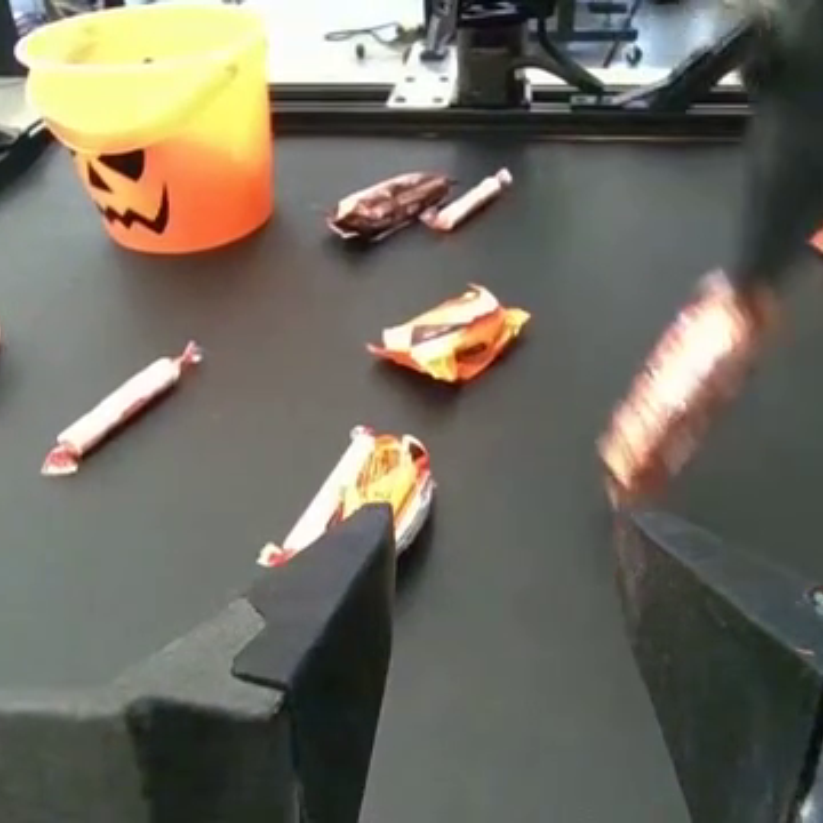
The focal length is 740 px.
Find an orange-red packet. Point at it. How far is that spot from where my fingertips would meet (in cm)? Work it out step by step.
Where the fingertips would meet: at (504, 548), depth ≈ 11.0 cm
Orange-red packet: at (453, 341), depth ≈ 35.3 cm
Ahead = object depth - fingertip depth = 35.3 - 11.0 = 24.3 cm
Right of the fingertips ≈ -0.1 cm
Down from the fingertips ≈ -5.5 cm
Distance = √(ahead² + right² + down²) = √(24.3² + (-0.1)² + (-5.5)²) = 24.9 cm
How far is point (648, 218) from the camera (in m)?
0.483
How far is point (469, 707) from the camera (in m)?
0.236
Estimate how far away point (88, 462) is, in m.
0.327
